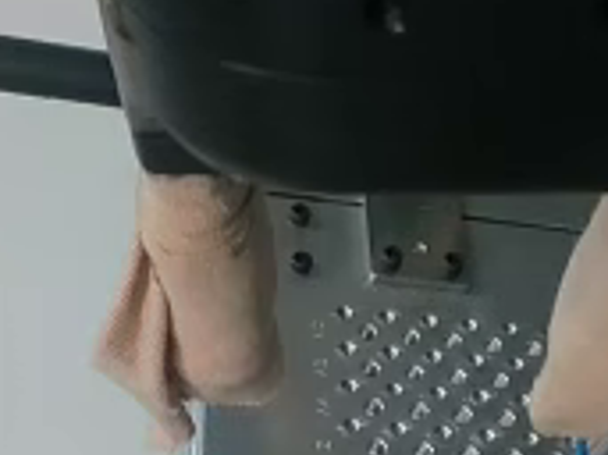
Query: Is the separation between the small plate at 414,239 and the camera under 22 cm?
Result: no
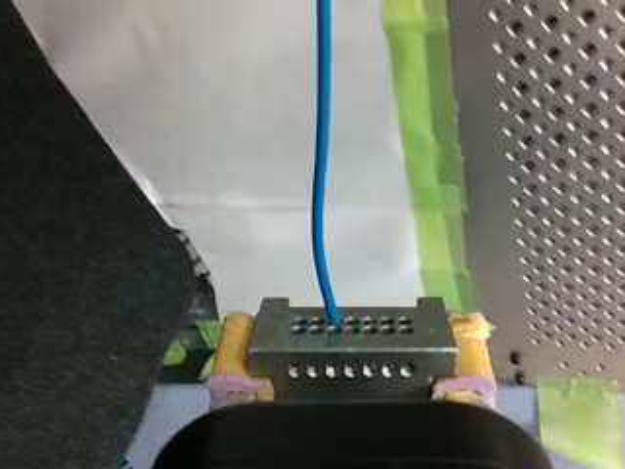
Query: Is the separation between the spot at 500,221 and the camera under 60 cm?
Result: yes
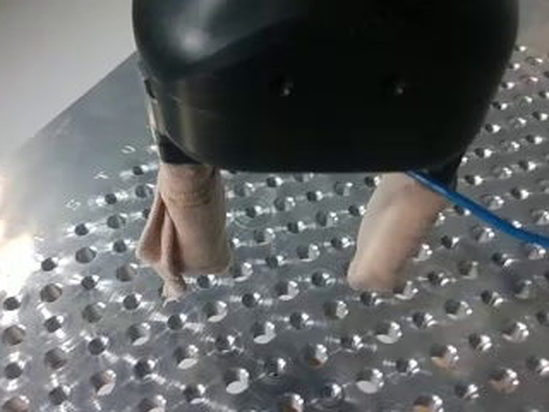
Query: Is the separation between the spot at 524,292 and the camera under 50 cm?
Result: yes
